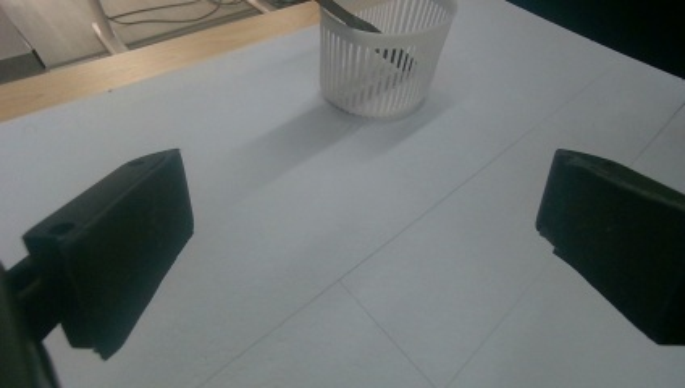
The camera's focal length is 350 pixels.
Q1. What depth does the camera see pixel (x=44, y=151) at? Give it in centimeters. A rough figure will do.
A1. 29 cm

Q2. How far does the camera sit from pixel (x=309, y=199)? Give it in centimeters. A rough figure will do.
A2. 29 cm

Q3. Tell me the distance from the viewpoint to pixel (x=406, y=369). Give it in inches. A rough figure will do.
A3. 8 in

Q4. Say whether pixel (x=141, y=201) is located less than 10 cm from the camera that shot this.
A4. yes

